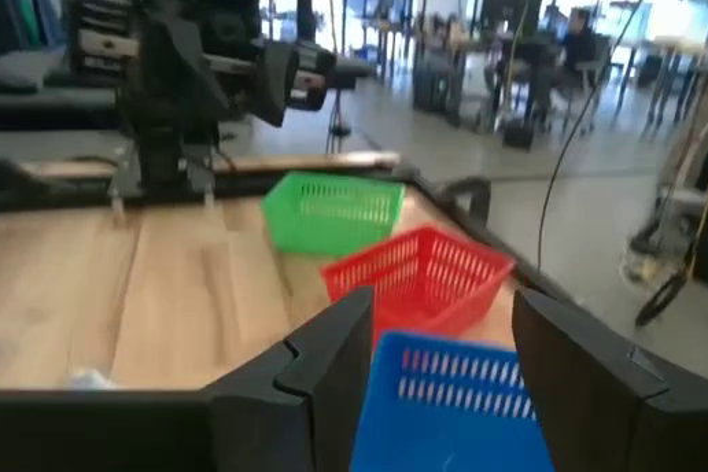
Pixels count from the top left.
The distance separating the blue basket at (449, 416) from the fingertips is 239 mm.
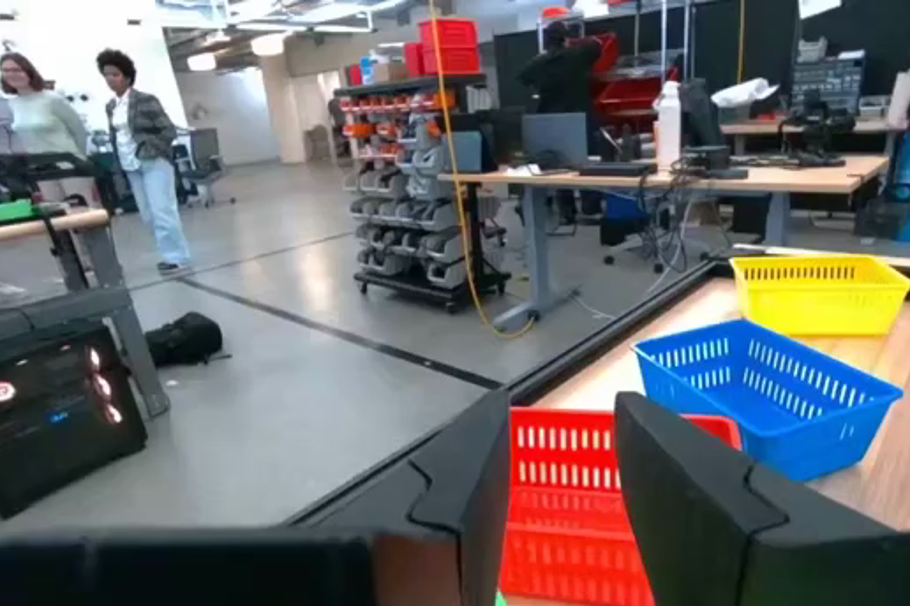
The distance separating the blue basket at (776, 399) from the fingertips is 402 mm.
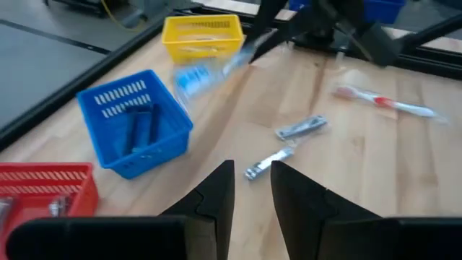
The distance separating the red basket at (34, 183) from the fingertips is 294 mm.
